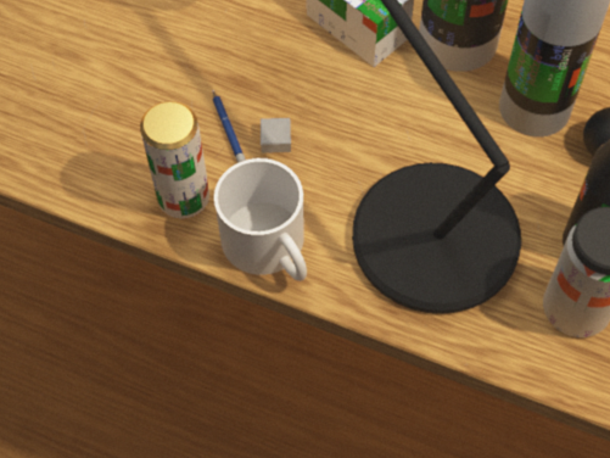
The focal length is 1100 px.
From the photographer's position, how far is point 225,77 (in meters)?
1.195

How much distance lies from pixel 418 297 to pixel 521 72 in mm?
246

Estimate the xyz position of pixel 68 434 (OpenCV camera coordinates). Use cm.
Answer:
(-36.8, 31.9, 171.5)

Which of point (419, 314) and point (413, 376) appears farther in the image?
point (413, 376)

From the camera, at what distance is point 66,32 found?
1227 millimetres

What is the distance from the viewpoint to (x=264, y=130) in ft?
3.735

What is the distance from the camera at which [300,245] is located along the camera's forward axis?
1.077 meters

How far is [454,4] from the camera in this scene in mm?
1106

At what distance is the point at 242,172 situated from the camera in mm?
1056

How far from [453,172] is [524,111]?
0.097 m

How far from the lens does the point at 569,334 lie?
3.394 feet

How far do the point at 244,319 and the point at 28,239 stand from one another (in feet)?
1.320

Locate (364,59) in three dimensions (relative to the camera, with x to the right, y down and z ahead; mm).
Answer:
(65, -185, 1202)

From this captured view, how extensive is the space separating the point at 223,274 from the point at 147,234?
0.089 metres

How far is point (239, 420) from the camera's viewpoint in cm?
172.3
